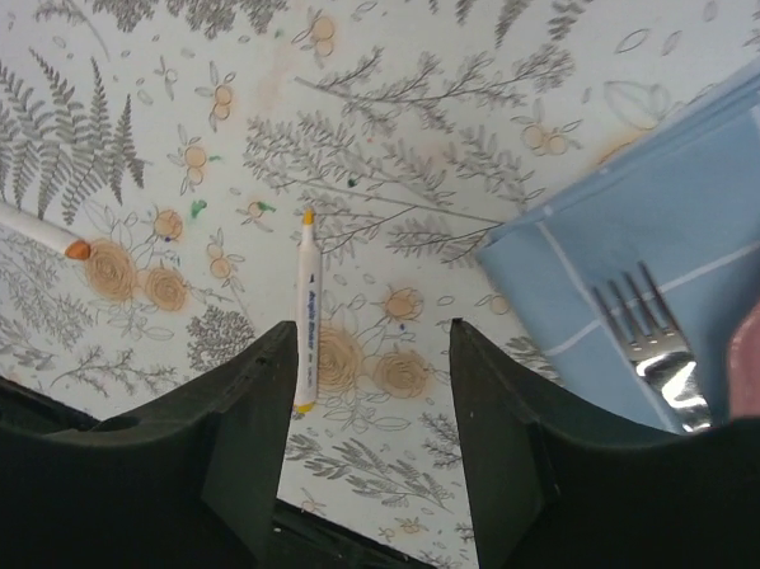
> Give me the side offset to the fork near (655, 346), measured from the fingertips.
Roughly 0.121 meters right.
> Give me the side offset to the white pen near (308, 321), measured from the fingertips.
Roughly 0.036 meters left.
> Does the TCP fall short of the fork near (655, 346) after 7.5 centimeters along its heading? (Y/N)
N.
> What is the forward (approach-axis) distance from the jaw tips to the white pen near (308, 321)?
Something like 0.069 meters.
